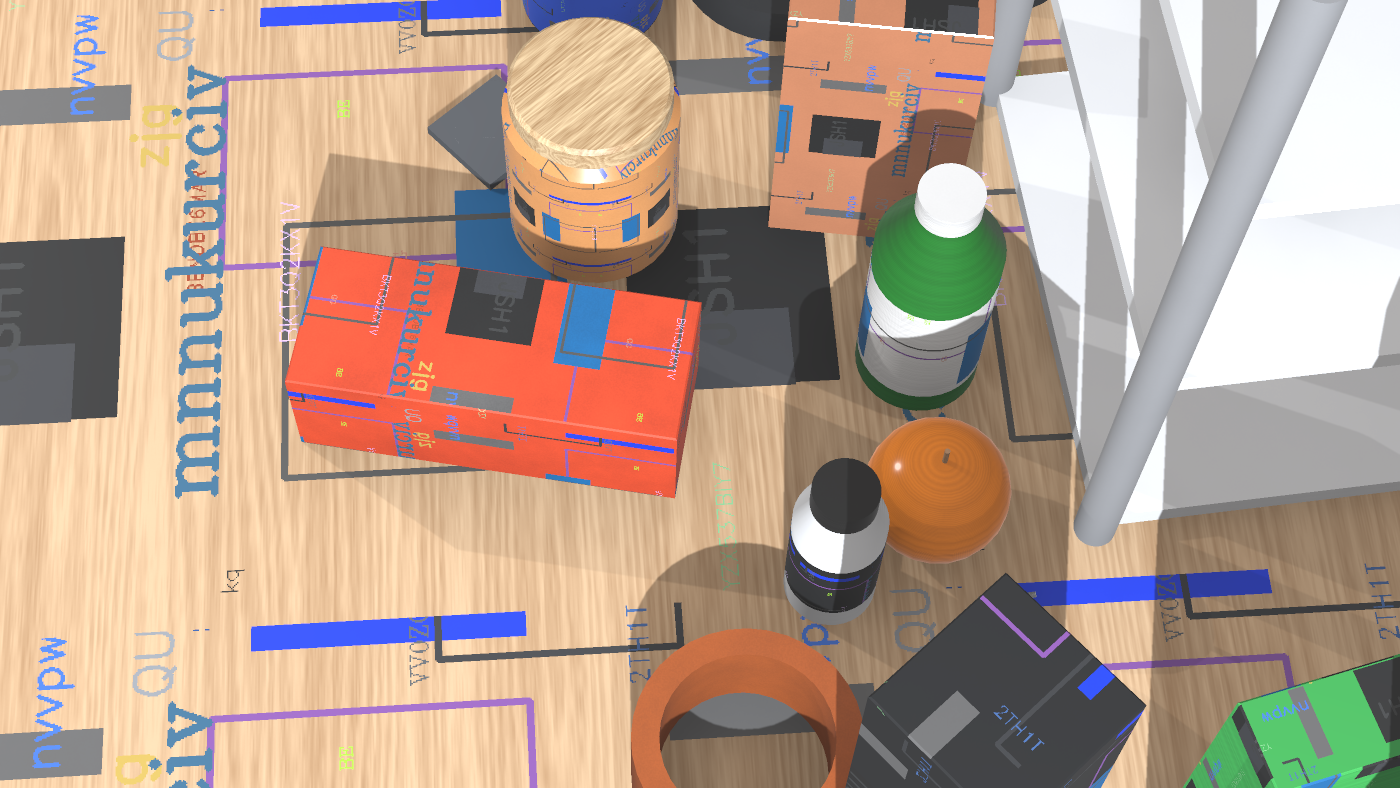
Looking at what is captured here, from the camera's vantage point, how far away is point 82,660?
43.03 inches

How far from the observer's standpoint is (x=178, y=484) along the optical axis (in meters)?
1.134

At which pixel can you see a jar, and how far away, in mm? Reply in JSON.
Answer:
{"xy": [592, 149], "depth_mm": 1086}

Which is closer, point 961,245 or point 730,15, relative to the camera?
point 961,245

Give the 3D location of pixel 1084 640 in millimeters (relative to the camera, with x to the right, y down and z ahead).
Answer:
(177, 113, 1109)

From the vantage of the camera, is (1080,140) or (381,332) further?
(1080,140)

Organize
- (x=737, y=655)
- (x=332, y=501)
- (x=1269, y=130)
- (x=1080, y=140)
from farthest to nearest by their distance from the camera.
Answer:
(x=1080, y=140), (x=332, y=501), (x=737, y=655), (x=1269, y=130)

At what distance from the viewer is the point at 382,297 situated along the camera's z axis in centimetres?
111.0

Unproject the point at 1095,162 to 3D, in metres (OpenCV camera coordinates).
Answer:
(0.173, -0.101, 1.058)

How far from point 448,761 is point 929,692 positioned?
0.939 feet

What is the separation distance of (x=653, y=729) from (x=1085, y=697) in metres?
0.228

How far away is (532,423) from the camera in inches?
42.84

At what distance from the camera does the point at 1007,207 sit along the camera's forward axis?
1.215 meters

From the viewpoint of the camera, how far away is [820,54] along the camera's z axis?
42.15 inches

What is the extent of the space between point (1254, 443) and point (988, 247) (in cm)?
18.1

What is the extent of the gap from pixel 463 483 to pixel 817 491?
7.69 inches

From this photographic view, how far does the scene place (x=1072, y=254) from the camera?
119.0cm

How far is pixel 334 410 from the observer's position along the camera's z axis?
43.64 inches
